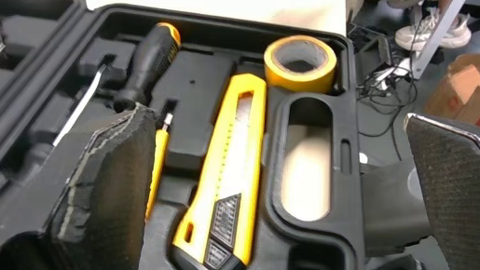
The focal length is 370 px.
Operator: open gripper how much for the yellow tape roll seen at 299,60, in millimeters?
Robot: about 44 millimetres
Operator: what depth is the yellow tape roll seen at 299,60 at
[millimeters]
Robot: about 236 millimetres
